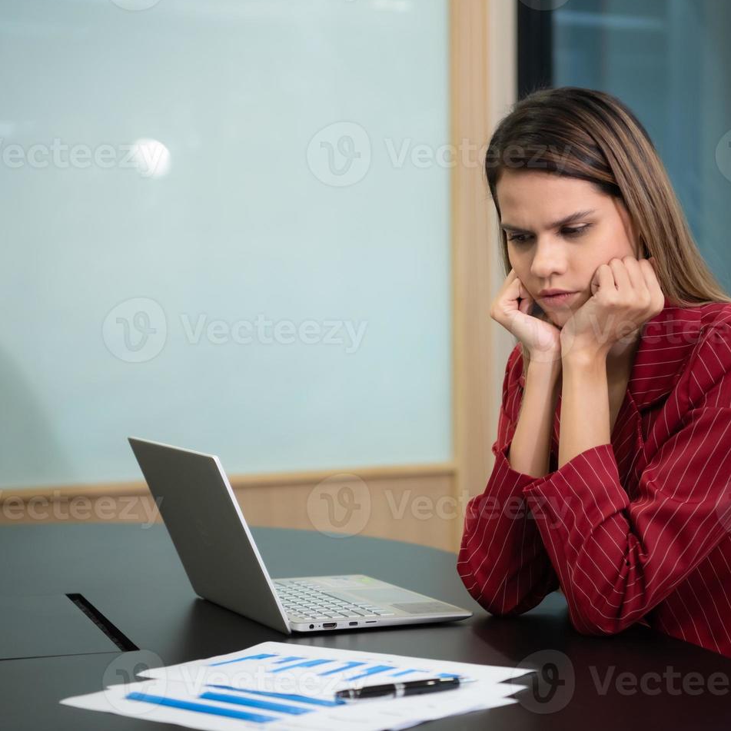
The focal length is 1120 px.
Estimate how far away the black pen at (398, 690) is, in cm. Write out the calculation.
Edge pixels: (335, 697), (462, 682)
True size across the line of sight ≈ 12.4 cm
Apparent size = √((462 - 335)² + (697 - 682)²) = 128 px
Depth = focal length · true size / apparent size = 1120 · 12.4 / 128 = 108.5 cm
